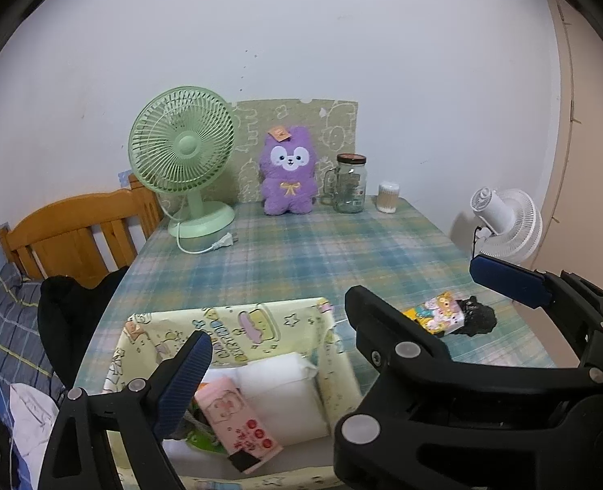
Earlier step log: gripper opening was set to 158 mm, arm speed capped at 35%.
Prompt: Give me the range from the camera to pixel (x=273, y=197). Report lengths in mm. A rough figure will do.
Response: 583

Prompt: How far back from the lens is the white folded cloth at (x=280, y=390)? Report lengths in mm. A rough figure will do.
Response: 192

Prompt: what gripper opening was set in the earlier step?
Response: It was set to 158 mm.

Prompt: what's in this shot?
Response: A black gripper reaches over a plaid-covered table holding a fabric basket, a green fan, a purple plush, a glass jar and a few small items, with a wooden chair on the left and a white fan on the right.

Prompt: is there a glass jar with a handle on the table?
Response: Yes, a handled glass jar with a dark lid is standing near the back of the table.

Prompt: How far back from the lens is the loose plug at (x=224, y=241)? Report lengths in mm. A rough figure will do.
Response: 476

